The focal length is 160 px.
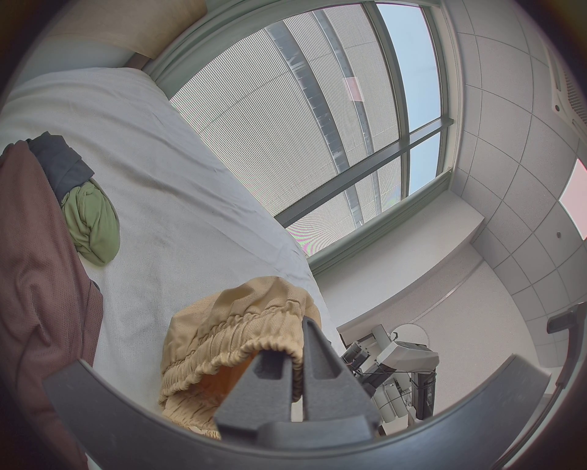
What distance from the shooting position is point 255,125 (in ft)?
3.188

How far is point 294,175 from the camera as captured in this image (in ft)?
4.517

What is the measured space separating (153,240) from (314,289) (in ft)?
3.831

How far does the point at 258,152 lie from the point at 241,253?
904mm

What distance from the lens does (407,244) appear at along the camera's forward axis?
1.930 meters

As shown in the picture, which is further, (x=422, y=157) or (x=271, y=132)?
(x=422, y=157)

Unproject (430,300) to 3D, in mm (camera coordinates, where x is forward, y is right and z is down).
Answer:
(1905, 2162, 1035)

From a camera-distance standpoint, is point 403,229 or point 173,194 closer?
point 173,194

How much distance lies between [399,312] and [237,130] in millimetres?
3046

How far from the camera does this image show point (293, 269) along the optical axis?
106.0 cm

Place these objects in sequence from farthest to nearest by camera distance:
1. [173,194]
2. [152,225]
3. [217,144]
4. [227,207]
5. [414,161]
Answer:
1. [414,161]
2. [217,144]
3. [227,207]
4. [173,194]
5. [152,225]

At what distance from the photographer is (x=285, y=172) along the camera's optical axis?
1.320m

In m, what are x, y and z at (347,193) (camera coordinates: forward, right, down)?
(1.584, 0.563, -0.442)

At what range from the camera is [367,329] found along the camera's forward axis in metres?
2.137

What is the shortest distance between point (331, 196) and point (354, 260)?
3.651ft

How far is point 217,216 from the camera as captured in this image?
0.543m

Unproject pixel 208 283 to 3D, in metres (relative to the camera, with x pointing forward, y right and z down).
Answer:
(0.346, -0.204, 0.115)

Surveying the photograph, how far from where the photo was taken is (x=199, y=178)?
556 mm

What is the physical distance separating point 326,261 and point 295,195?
0.977m

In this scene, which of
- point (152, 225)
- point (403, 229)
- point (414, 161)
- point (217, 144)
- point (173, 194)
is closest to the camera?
point (152, 225)

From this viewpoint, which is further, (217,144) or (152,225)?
(217,144)

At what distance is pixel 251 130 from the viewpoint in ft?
3.235

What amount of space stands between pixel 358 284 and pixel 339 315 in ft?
1.582
